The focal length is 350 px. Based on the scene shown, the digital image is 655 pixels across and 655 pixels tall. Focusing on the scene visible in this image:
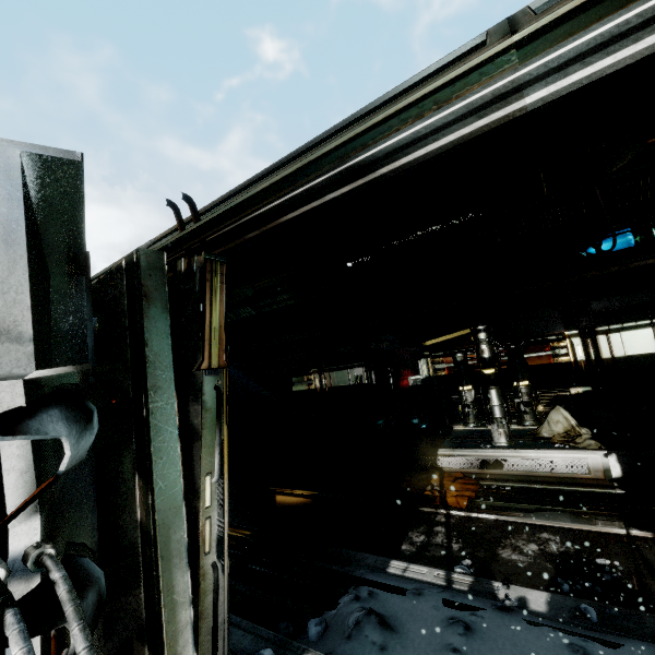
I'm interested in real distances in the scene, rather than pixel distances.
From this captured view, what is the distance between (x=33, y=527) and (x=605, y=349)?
29.7 feet

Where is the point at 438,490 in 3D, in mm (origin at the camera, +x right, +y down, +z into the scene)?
(1851, 2712, 5823)

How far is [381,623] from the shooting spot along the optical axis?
307 centimetres

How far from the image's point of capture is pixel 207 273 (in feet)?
6.22

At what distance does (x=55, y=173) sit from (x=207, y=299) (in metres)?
0.85

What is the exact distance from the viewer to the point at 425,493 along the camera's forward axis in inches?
231

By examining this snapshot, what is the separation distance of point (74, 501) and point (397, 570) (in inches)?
137

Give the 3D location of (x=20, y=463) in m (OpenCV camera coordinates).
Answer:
(-1.23, 0.54, 1.42)

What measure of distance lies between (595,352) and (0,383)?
30.0 feet

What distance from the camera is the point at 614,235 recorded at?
10.5ft

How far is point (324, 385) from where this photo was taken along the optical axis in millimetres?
11459

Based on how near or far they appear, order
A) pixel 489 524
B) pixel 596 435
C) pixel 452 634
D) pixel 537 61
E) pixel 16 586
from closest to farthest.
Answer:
pixel 16 586 < pixel 537 61 < pixel 452 634 < pixel 489 524 < pixel 596 435

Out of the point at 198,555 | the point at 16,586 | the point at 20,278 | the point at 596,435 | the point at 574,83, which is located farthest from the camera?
the point at 596,435

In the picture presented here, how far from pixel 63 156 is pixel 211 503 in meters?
1.70

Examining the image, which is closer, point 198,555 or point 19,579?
point 19,579

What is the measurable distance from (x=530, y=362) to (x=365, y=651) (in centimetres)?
704

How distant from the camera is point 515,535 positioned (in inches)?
174

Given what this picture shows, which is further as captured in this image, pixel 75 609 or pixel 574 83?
pixel 574 83

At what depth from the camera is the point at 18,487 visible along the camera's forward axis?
56.8 inches

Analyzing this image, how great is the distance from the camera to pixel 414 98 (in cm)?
107

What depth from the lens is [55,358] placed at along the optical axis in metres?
1.99

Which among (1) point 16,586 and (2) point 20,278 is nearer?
(2) point 20,278

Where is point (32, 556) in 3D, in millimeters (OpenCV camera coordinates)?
(-1160, 898, 1406)
